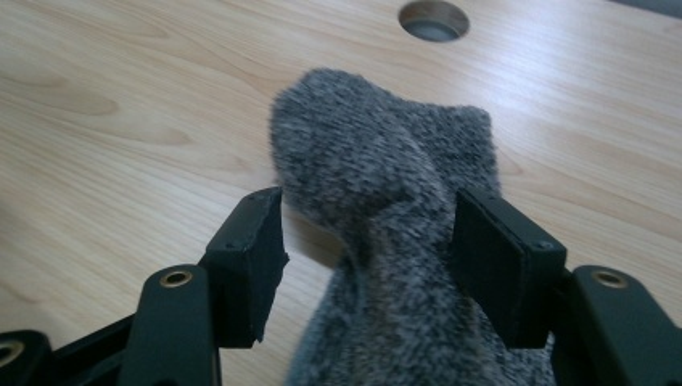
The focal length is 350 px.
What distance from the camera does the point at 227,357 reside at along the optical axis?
133mm

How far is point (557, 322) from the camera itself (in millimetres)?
67

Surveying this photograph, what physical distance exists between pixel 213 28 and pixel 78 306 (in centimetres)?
18.1

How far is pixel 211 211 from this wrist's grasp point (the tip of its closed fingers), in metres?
0.086

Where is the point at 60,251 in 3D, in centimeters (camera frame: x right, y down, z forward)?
(-12.2, 2.5, 15.2)

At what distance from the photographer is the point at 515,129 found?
0.193 metres

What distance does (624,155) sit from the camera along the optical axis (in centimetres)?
18.6

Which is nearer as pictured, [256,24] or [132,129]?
[132,129]

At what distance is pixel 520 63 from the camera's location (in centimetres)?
22.2

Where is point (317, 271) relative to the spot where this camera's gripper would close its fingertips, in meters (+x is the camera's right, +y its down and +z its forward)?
(-0.018, 0.025, 0.038)

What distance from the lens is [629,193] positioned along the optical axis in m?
0.175

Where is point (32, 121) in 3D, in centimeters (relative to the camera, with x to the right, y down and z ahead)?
(-16.6, -3.9, 18.8)

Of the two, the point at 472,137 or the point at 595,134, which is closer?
the point at 472,137

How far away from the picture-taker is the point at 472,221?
3.33 inches

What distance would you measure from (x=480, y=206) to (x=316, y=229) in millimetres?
90

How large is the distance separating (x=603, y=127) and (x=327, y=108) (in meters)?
0.177

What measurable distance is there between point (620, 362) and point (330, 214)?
2.81 inches

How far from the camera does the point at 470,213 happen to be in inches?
3.36

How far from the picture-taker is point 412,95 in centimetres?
20.4

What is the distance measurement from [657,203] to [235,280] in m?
0.207

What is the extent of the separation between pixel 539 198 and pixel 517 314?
0.404 ft

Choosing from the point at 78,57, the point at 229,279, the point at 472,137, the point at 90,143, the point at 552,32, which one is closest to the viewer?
the point at 229,279

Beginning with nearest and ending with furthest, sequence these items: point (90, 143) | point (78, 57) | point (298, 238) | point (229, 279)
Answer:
point (229, 279) → point (298, 238) → point (90, 143) → point (78, 57)

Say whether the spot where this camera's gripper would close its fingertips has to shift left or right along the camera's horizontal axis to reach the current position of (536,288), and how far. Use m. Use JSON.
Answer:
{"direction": "right", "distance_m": 0.029}

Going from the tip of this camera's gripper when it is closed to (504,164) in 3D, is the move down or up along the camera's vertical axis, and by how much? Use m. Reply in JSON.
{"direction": "up", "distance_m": 0.023}

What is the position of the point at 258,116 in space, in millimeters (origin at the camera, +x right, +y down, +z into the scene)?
(-45, -43, 193)

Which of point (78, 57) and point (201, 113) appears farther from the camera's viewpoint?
point (78, 57)
